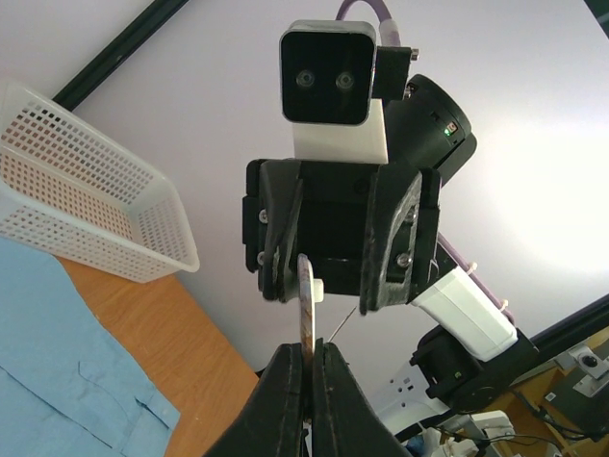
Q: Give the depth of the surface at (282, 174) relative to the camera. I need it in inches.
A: Estimated at 7.0 inches.
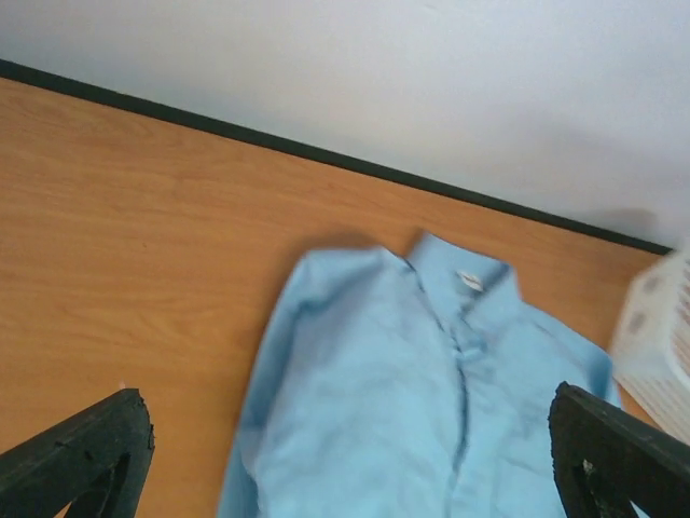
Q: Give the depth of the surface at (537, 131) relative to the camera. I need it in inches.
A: Estimated at 18.7 inches.
